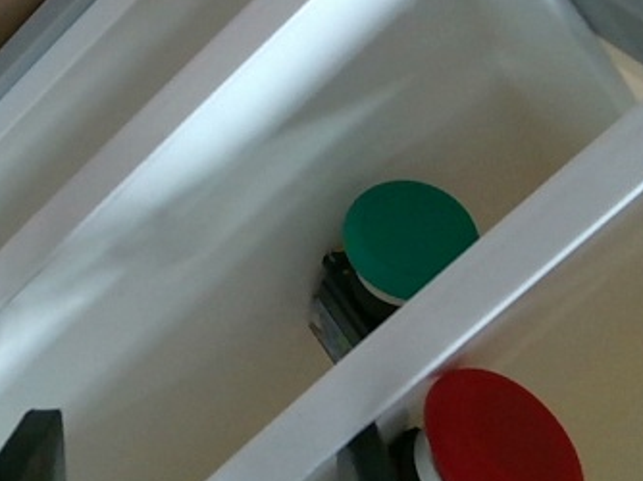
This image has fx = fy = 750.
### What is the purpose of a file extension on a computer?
A file extension indicates the format of a file, which helps the computer select a suitable program to open it.

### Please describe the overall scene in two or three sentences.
The photo looks into pale, smooth-sided compartments separated by light-coloured bars that run diagonally across the view. A green disc and a red disc, each with dark parts beside it, lie on opposite sides of one bar. A dark piece, probably part of the gripper, enters at the lower left corner.

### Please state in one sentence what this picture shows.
The picture shows a close view into pale compartments with diagonal dividing bars, containing a green round-topped object and a red round-topped object.

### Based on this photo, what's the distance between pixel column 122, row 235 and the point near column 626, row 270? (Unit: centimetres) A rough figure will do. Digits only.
12

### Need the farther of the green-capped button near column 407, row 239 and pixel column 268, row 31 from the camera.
green-capped button near column 407, row 239

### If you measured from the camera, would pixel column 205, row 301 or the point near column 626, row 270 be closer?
point near column 626, row 270

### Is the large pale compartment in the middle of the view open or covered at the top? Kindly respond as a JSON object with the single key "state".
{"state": "open"}

